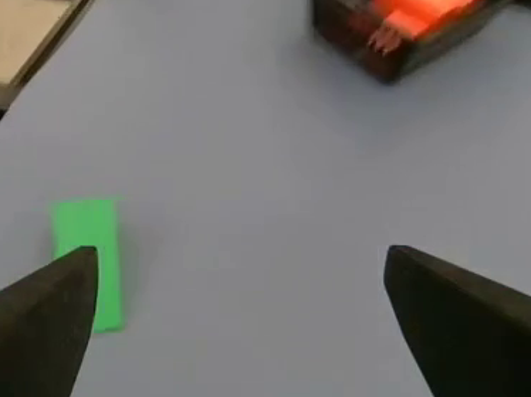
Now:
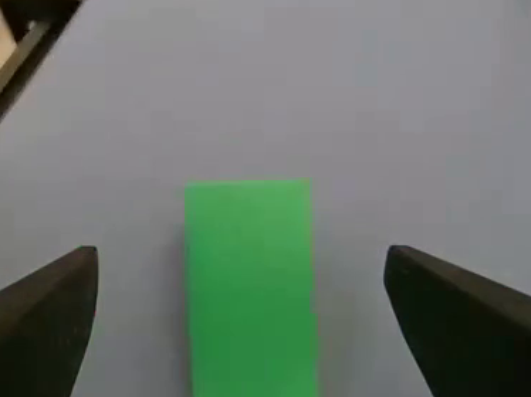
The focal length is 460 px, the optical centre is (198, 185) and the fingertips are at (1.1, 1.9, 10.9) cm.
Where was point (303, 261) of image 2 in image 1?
[109, 237]
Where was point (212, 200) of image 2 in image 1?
[64, 211]
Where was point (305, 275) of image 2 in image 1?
[110, 243]
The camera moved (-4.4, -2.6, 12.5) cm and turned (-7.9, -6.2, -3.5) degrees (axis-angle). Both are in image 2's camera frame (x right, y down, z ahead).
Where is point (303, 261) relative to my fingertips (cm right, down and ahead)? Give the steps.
Same point in image 1: (109, 237)
Lens distortion: small
Corrected for the turn = (109, 237) rotated by (7.9, 6.2, 3.5) degrees = (159, 169)
Parallax in x = 159 - 303 = -144 px
Pixels from centre = 159 - 198 = -39 px
Depth = (focal length * move right - pixels from centre * move ahead) / parallax = (460 * (-4.4) - (-39) * 12.5) / (-144) = (-2024 - (-487.5)) / (-144) = -1536.5 / (-144) = 10.7 cm
Right of the camera = (x - centre x) * depth / focal length = (303 - 198) * 10.7 / 460 = 2.4 cm
Down from the camera = (y - centre y) * depth / focal length = (261 - 185) * 10.7 / 460 = 1.8 cm
From the fingertips = (right, down, depth) - fingertips = (2.4, 1.8, 10.7) - (1.1, 1.9, 10.9) = (1.3, -0.1, -0.2) cm
Between the fingers? yes
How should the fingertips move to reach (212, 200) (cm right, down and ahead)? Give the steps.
Same point in image 1: (64, 211)
Lens distortion: small
Corrected for the turn = (64, 211) rotated by (7.9, 6.2, 3.5) degrees = (117, 141)
Parallax in x = 117 - 212 = -95 px
Pixels from centre = 117 - 198 = -81 px
Depth = (focal length * move right - pixels from centre * move ahead) / parallax = (460 * (-4.4) - (-81) * 12.5) / (-95) = (-2024 - (-1012.5)) / (-95) = -1011.5 / (-95) = 10.6 cm
Right of the camera = (x - centre x) * depth / focal length = (212 - 198) * 10.6 / 460 = 0.3 cm
Down from the camera = (y - centre y) * depth / focal length = (200 - 185) * 10.6 / 460 = 0.3 cm
From the fingertips = (right, down, depth) - fingertips = (0.3, 0.3, 10.6) - (1.1, 1.9, 10.9) = (-0.8, -1.6, -0.3) cm
Between the fingers? maybe
